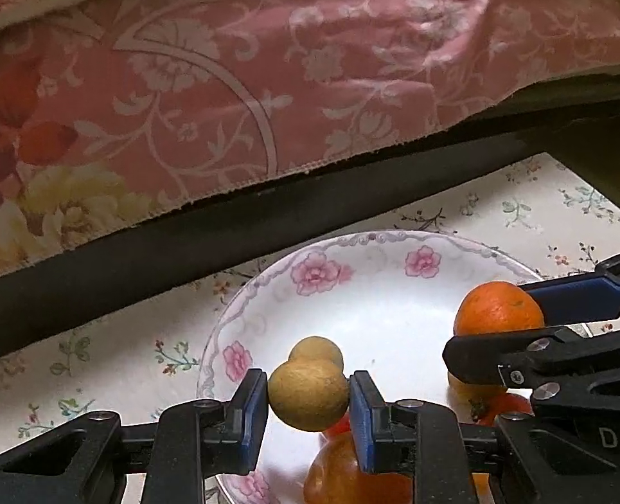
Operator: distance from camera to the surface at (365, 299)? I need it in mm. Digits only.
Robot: 254
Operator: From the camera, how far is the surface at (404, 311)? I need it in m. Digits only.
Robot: 0.250
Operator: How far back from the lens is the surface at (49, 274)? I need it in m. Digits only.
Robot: 0.232
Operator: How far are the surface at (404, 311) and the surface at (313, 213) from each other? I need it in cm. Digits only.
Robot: 8.3
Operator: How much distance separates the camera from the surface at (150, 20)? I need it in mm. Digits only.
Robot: 212
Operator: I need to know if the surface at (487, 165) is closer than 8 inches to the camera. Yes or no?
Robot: No.
